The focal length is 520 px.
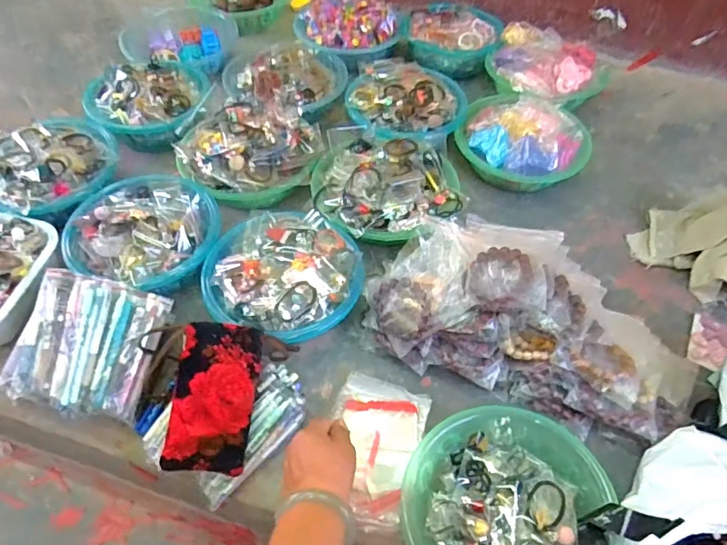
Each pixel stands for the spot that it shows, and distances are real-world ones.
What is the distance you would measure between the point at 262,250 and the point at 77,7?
1.050 m

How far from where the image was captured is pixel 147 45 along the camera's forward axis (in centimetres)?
119.4

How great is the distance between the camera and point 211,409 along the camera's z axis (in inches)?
23.45

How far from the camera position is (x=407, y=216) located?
0.831m

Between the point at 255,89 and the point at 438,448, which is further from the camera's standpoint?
the point at 255,89

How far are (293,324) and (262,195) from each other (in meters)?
0.271

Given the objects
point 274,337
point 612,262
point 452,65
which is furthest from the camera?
point 452,65

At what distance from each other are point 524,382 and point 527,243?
18.7 cm

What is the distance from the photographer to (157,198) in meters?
0.787

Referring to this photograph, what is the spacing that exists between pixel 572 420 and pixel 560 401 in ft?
0.114

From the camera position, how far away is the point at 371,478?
0.637 meters

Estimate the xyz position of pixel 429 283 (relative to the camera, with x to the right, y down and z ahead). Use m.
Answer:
(0.090, 0.017, 0.703)

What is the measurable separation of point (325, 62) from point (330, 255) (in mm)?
520

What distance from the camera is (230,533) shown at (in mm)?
766

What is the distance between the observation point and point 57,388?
611 mm

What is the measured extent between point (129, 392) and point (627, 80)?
120.9cm

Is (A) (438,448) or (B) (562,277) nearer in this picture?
(A) (438,448)

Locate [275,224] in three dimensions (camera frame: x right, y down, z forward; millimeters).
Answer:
(-131, -69, 786)

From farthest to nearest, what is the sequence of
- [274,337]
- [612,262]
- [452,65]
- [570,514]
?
[452,65]
[612,262]
[274,337]
[570,514]

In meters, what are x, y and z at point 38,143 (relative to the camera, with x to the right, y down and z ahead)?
(-0.537, -0.209, 0.886)

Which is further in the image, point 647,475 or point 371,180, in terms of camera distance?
point 371,180

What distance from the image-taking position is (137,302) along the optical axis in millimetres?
681

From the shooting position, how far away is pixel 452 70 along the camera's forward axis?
3.826 ft
